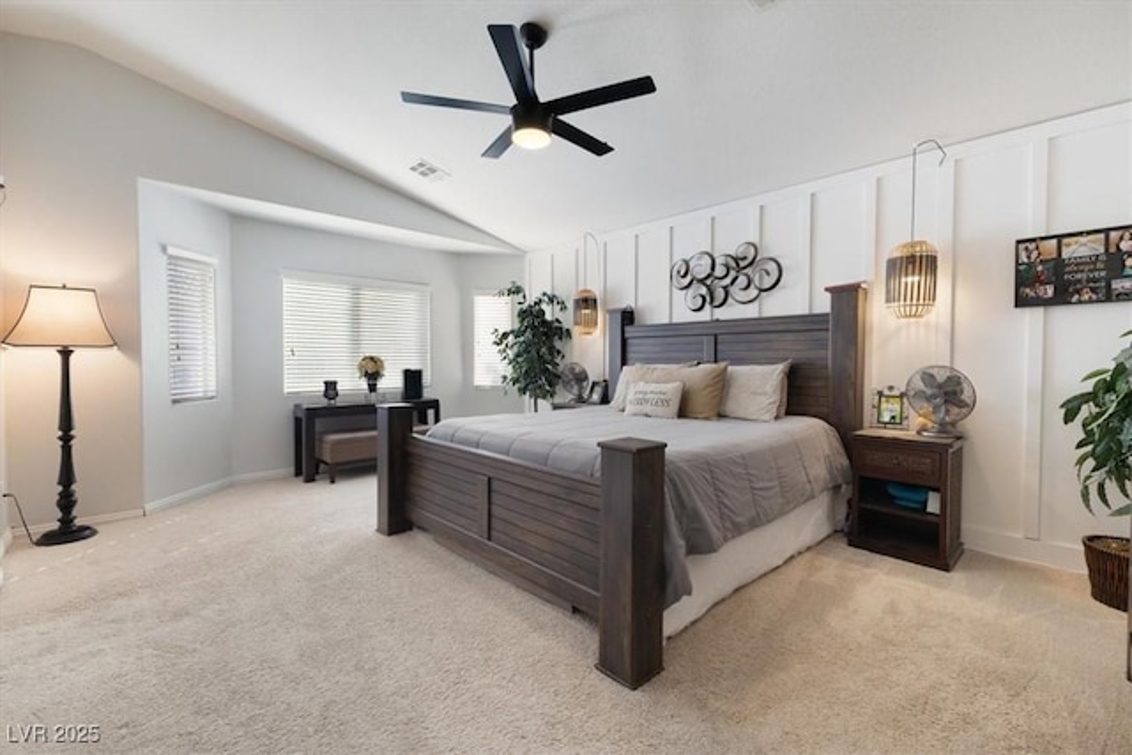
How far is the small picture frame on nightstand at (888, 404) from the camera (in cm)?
327.3
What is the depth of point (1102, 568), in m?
2.322
